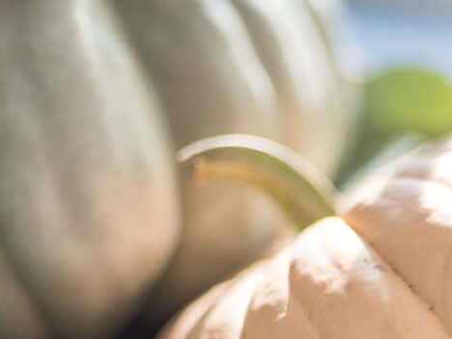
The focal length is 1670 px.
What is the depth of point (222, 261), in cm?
42.6
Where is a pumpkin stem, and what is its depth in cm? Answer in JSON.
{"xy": [262, 173], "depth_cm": 38.0}
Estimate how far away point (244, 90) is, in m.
0.401
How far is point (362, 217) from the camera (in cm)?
35.3
